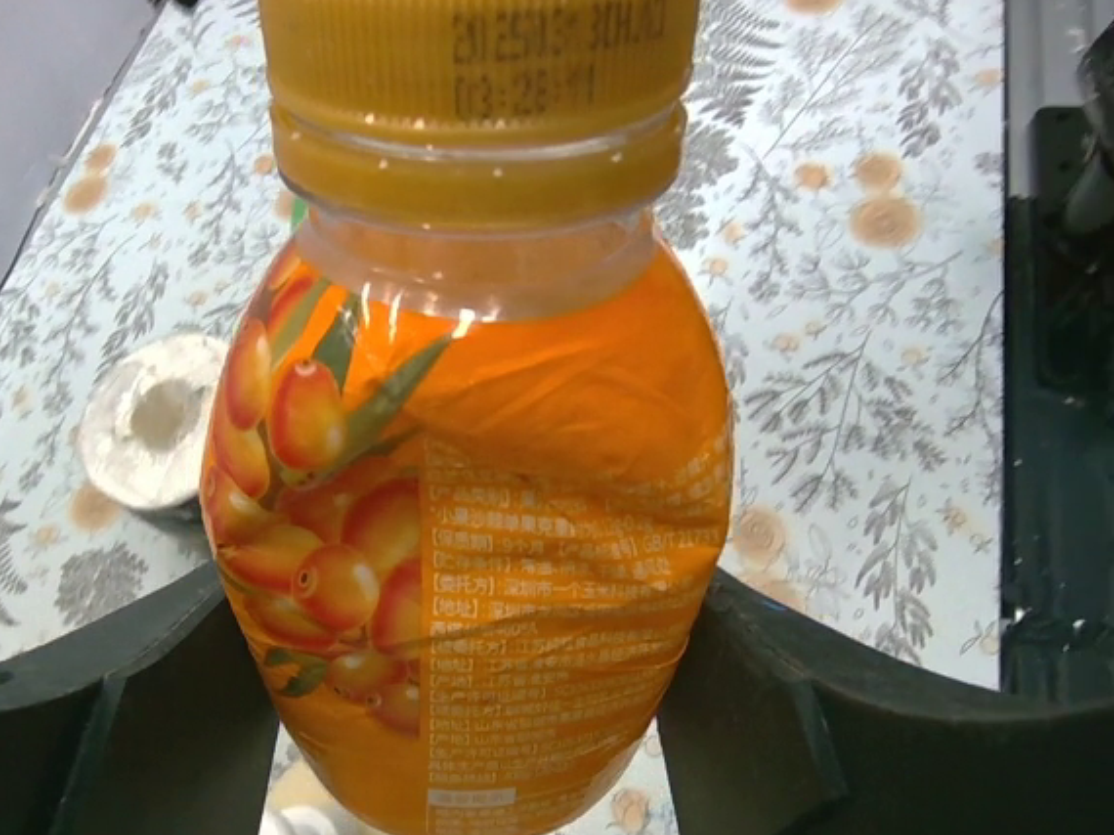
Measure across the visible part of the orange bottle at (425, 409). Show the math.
True size: about 5.6 cm
Edges: (215, 409), (729, 409)
Size in pixels = 729 - 215 = 514 px
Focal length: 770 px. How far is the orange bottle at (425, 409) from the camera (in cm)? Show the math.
Depth = focal length * true size / size in pixels = 770 * 5.6 / 514 = 8.4 cm
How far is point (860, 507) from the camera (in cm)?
39.9
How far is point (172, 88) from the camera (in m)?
0.671
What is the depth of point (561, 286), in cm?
7.0
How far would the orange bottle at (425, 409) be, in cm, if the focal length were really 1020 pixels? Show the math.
Depth = focal length * true size / size in pixels = 1020 * 5.6 / 514 = 11.1 cm
